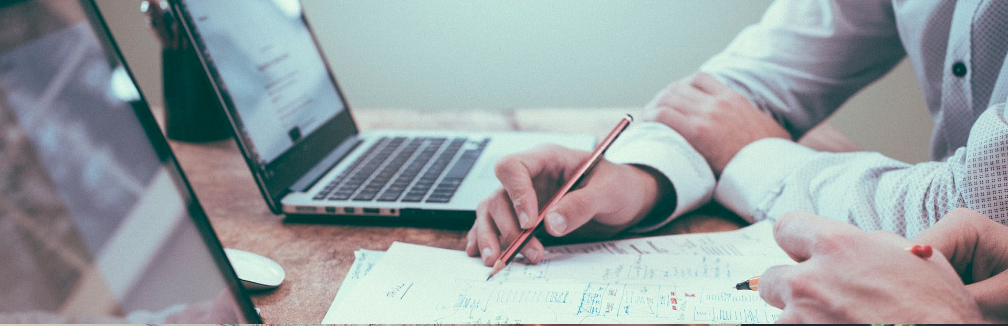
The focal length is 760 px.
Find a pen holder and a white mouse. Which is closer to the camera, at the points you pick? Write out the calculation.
Pen holder: pixel (189, 98), depth ≈ 85.2 cm
White mouse: pixel (255, 270), depth ≈ 52.8 cm
Compare the depths: 52.8 < 85.2
Closer: white mouse
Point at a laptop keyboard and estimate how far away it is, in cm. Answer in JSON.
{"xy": [405, 172], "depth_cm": 69.1}
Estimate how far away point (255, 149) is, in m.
0.624
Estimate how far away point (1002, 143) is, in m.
0.501
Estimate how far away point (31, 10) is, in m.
0.364
